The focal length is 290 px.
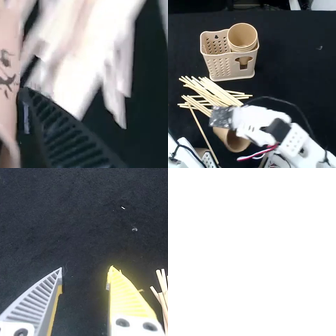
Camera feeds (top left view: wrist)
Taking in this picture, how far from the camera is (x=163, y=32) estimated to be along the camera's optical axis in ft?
0.83

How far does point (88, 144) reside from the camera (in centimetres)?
10.1

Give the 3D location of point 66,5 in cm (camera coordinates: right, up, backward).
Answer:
(-1.3, 5.7, -21.2)

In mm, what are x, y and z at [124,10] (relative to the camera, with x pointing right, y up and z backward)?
(31, 57, -232)

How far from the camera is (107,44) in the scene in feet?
0.75

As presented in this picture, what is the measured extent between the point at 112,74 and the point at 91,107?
3.0 cm

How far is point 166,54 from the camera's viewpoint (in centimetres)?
25.6

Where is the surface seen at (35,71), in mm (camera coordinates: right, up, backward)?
(-34, 9, -210)

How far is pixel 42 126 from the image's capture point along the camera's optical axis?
108 mm

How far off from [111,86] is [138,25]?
5.4cm

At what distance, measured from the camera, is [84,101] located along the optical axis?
22.8 centimetres

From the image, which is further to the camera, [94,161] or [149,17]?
[149,17]

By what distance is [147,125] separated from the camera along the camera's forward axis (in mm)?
256

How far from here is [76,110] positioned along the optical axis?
225mm

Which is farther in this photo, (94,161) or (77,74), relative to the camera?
(77,74)

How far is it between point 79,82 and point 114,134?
53 mm

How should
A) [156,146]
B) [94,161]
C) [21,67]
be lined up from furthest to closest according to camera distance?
[156,146], [21,67], [94,161]

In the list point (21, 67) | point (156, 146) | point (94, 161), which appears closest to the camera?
point (94, 161)

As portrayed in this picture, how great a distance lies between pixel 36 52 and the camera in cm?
20.8

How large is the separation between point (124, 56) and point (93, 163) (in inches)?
6.10

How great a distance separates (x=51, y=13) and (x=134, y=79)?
0.284 ft

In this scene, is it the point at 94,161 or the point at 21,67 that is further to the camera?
the point at 21,67
